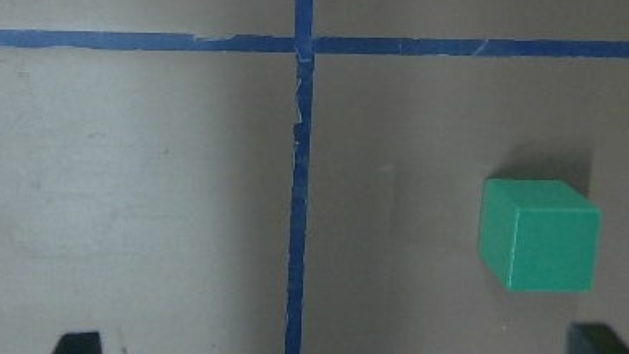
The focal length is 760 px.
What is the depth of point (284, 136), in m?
0.45
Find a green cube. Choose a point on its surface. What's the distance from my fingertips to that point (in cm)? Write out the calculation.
Where the fingertips would meet: pixel (328, 343), depth ≈ 16.0 cm
Green cube: pixel (539, 228), depth ≈ 41.6 cm
Forward = object depth - fingertip depth = 41.6 - 16.0 = 25.6 cm
Right of the fingertips ≈ 13.5 cm
Down from the fingertips ≈ 3.0 cm
Straight-line distance = √(forward² + right² + down²) = √(25.6² + 13.5² + 3.0²) = 29.1 cm
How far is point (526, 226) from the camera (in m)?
0.42
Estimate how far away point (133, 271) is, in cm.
45.6
